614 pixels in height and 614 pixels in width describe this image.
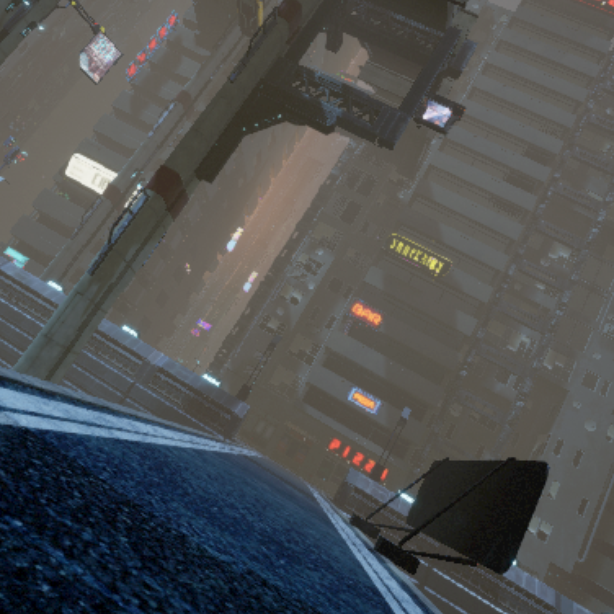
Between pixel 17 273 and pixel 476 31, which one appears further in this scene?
pixel 476 31

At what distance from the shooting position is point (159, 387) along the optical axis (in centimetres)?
2938

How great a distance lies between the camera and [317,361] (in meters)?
42.3

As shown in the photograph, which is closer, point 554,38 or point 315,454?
point 315,454

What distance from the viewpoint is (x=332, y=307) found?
1714 inches

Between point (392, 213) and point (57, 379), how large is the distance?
112 feet

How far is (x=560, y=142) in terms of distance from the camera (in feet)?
148

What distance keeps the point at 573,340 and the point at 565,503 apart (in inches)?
491

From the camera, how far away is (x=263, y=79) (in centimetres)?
2075

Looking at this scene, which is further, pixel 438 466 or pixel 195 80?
pixel 195 80

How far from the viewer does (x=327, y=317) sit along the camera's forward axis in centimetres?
4328

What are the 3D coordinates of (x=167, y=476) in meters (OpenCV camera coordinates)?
(-1.15, 1.37, 4.26)

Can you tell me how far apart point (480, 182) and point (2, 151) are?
2050 inches

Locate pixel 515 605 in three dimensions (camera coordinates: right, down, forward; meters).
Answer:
(10.19, 14.68, 27.16)

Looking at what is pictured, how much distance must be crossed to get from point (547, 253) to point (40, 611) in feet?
161

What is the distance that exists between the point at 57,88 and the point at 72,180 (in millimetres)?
24381

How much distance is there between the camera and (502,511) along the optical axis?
10.1m

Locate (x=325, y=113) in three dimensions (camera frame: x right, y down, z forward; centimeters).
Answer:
(70, -765, 2039)

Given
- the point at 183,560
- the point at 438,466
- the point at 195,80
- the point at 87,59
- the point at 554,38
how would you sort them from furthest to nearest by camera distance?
the point at 87,59, the point at 554,38, the point at 195,80, the point at 438,466, the point at 183,560

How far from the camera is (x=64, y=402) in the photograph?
16.2 ft

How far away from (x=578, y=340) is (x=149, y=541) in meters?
47.0

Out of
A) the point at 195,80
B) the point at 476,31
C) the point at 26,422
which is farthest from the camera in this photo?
the point at 476,31

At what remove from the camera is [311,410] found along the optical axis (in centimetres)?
3821
